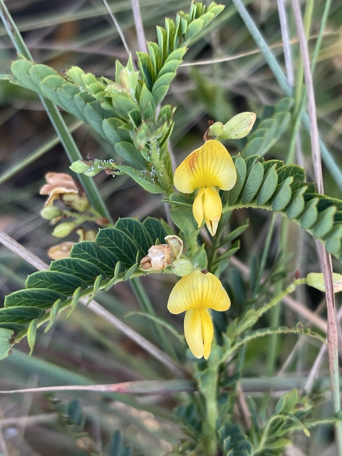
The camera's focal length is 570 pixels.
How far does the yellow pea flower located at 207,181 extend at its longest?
~14 millimetres
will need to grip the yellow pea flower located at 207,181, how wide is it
~9 millimetres
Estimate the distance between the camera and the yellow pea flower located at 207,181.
~86 millimetres
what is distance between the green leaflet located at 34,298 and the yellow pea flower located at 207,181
~31 millimetres
